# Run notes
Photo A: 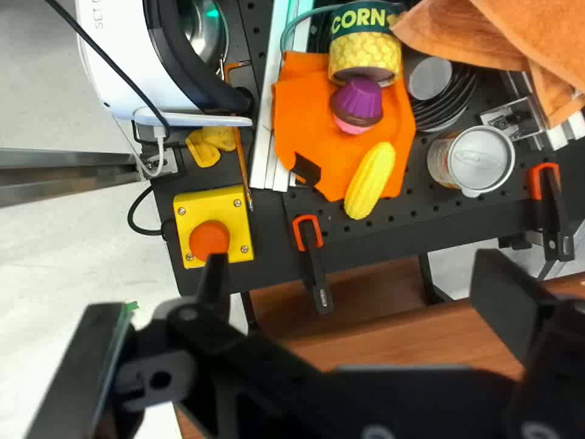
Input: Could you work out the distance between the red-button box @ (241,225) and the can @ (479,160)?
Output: Roughly 256 mm
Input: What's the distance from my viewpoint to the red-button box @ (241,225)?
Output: Roughly 465 mm
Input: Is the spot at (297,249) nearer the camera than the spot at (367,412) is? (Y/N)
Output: N
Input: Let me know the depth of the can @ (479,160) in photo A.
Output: Roughly 471 mm
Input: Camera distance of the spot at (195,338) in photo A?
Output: Roughly 103 mm
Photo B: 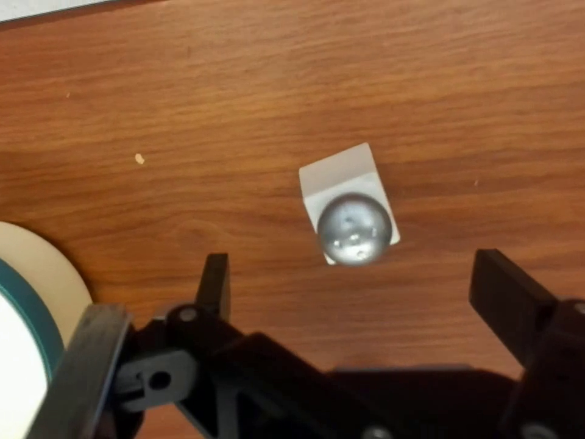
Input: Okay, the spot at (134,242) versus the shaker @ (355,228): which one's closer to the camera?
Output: The shaker @ (355,228)
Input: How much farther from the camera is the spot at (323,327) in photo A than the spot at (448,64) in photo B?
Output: 373 mm
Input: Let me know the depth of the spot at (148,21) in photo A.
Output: Roughly 344 mm
